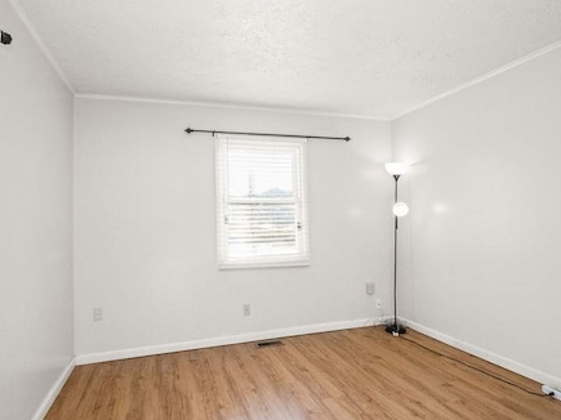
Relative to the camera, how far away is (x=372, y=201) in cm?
411

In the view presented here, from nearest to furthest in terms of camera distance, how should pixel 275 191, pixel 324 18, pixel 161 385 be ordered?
pixel 324 18, pixel 161 385, pixel 275 191

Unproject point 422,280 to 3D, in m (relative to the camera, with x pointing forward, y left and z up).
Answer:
(3.77, -1.57, -0.79)

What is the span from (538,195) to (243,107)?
2766 millimetres

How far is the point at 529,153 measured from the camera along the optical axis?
2.75 metres

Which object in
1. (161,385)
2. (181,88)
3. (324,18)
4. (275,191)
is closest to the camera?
(324,18)

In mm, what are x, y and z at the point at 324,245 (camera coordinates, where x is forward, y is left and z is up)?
(3896, -501, -419)

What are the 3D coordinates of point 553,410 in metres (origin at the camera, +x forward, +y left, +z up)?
(2.21, -1.82, -1.34)

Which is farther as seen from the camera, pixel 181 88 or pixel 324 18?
pixel 181 88

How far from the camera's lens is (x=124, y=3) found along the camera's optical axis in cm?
198

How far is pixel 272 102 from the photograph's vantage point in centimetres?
360

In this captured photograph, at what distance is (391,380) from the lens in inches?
104

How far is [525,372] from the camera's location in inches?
105

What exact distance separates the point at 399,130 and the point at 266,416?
343cm

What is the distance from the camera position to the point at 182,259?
11.0 ft

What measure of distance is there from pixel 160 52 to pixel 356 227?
2.69 metres

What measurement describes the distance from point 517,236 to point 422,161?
1313mm

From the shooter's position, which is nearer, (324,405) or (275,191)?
(324,405)

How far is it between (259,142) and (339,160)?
98 cm

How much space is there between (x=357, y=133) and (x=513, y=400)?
2971 mm

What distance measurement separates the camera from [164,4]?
2.00 metres

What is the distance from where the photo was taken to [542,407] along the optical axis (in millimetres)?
2237

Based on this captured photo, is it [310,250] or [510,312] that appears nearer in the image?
[510,312]
